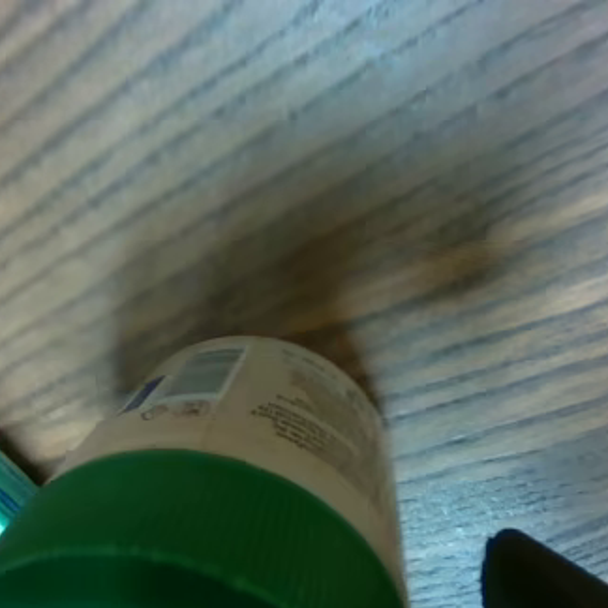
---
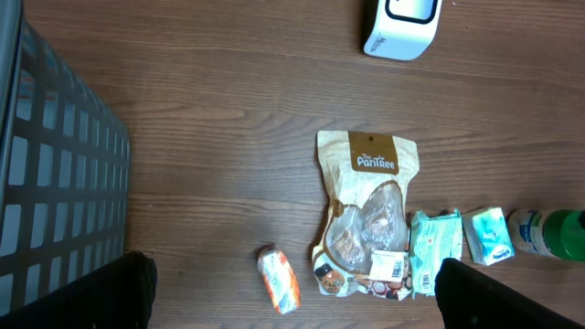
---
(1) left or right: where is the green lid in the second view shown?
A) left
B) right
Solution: B
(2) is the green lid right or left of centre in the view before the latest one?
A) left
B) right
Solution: A
